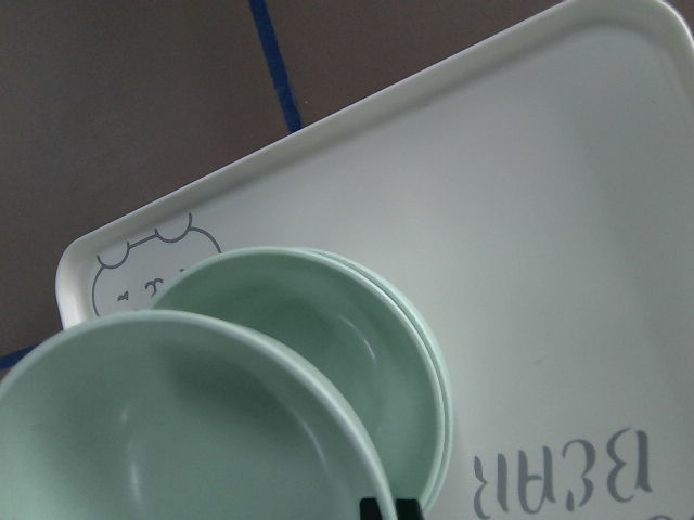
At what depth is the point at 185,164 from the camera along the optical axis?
30.9 cm

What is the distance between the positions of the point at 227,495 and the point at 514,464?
128mm

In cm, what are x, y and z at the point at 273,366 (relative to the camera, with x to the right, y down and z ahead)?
(-2.8, 4.1, 18.9)

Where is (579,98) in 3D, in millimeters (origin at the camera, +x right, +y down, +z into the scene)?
(101, -70, 218)

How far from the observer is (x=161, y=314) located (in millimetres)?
177

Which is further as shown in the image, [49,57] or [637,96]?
[49,57]

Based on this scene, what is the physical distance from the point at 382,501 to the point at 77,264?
0.905 feet

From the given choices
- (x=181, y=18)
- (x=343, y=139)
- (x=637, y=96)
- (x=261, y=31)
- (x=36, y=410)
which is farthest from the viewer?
(x=181, y=18)

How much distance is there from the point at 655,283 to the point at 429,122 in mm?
122

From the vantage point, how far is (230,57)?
0.968ft

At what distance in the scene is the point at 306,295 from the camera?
0.250 metres

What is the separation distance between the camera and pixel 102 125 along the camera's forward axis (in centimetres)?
33.8

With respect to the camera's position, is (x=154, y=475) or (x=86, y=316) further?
(x=86, y=316)

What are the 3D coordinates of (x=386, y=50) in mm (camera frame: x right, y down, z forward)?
(20, -106, 256)

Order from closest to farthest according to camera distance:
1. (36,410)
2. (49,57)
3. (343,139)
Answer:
(36,410) → (343,139) → (49,57)

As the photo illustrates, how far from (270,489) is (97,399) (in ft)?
0.238

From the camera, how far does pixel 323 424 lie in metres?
0.189

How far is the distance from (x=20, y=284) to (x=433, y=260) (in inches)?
12.43

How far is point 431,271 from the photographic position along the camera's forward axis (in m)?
0.245

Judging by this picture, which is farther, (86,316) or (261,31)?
(86,316)

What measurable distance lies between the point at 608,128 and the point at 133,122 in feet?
0.909

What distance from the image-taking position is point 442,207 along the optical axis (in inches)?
9.56

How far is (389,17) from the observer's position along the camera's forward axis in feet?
0.838
